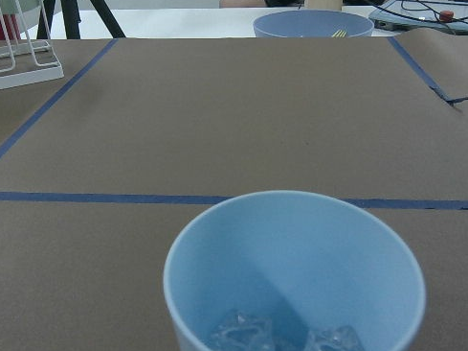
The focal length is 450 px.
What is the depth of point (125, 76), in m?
0.531
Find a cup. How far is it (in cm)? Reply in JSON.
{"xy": [303, 261], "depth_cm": 17.5}
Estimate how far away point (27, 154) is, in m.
0.374
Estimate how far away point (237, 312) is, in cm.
17.9
